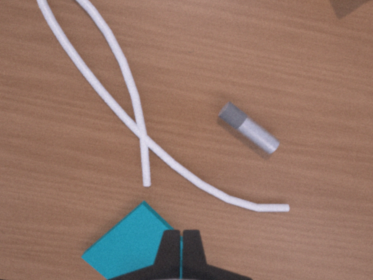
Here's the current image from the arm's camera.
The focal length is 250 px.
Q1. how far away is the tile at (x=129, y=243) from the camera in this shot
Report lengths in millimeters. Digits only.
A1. 221

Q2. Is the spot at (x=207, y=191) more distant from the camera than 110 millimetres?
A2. Yes.

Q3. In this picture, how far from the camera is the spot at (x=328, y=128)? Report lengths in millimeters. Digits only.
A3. 201

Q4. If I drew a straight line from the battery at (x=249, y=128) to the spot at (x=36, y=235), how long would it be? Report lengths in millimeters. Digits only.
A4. 208

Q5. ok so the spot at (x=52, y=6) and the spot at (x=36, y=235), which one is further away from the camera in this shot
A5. spot at (x=36, y=235)

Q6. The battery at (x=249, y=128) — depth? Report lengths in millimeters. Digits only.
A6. 187

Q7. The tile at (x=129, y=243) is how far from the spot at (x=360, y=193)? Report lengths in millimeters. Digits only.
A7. 203

